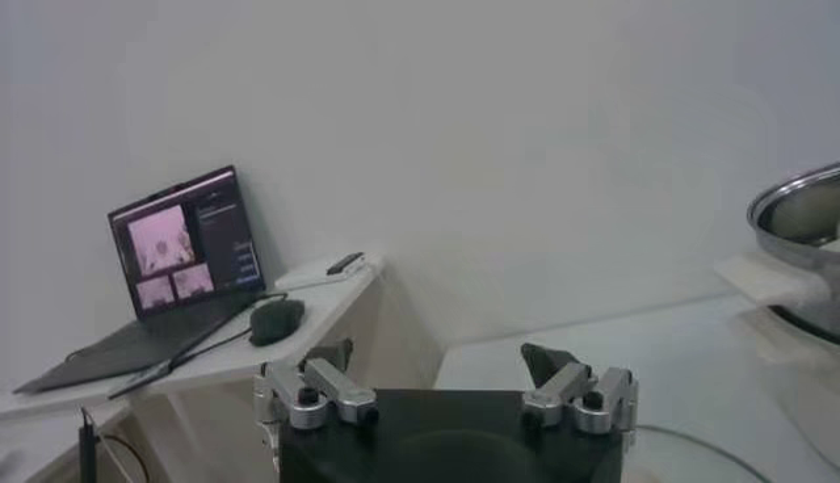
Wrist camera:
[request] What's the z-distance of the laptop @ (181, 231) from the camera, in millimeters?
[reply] 892 mm from the camera.
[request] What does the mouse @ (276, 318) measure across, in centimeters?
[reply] 6.5 cm or so.
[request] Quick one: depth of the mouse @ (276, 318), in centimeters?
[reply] It's roughly 56.7 cm from the lens.
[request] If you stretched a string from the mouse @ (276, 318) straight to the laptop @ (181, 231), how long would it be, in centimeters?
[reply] About 46.4 cm apart.
